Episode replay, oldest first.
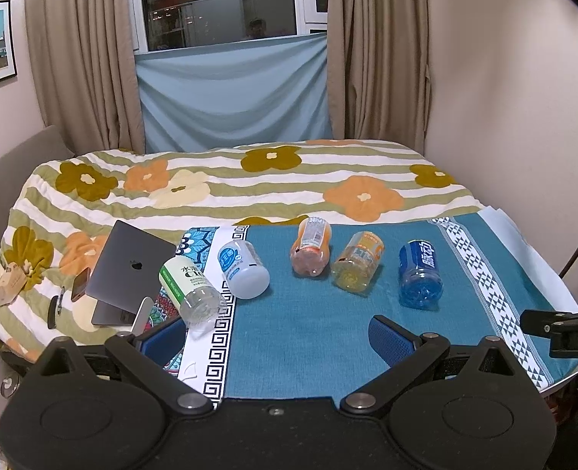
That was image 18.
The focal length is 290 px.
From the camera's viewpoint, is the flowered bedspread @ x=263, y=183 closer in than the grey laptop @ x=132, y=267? no
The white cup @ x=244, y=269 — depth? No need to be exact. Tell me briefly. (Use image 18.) 0.37m.
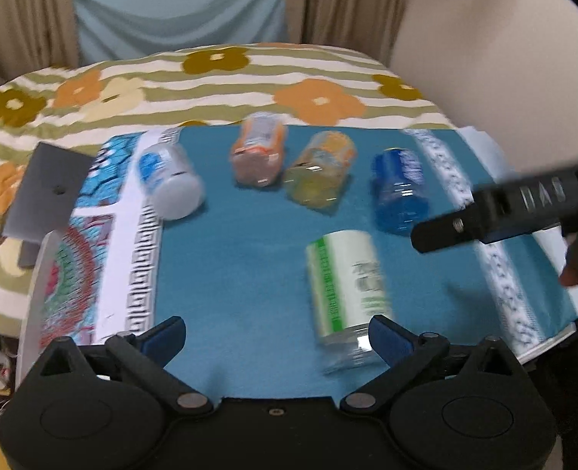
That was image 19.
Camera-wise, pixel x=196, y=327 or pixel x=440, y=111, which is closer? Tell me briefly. The nearer one is pixel x=196, y=327.
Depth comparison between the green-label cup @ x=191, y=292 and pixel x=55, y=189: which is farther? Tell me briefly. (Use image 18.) Pixel x=55, y=189 is farther.
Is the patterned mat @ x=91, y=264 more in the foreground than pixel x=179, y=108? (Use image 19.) yes
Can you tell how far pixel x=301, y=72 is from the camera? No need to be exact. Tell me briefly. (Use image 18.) It's 1.41m away.
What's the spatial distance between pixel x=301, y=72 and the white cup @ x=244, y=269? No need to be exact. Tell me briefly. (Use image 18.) The distance is about 1.42m.
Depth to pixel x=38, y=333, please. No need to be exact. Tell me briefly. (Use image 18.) 0.54m from the camera.
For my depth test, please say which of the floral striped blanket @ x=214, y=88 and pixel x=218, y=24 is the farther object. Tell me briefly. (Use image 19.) Pixel x=218, y=24 is deeper.
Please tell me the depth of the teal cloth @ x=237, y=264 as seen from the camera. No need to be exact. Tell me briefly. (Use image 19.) Depth: 0.27m.
